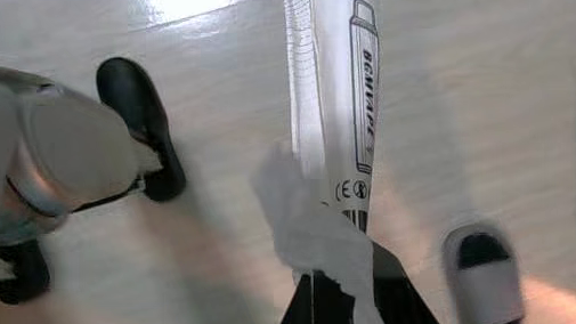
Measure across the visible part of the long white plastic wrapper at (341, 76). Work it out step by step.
Real size ≈ 2.7 cm
Endpoints: (288, 77), (377, 76)
Apparent size = √((377 − 288)² + (77 − 76)²) = 89 px
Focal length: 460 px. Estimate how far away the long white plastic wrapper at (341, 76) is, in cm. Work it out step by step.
Depth = focal length × real size / apparent size = 460 × 2.7 / 89 = 14.0 cm
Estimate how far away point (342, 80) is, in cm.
13.0
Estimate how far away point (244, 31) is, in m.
0.592
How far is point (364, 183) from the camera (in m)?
0.123
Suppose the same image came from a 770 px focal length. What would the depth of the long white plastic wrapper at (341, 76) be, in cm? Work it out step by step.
Depth = focal length × real size / apparent size = 770 × 2.7 / 89 = 23.4 cm
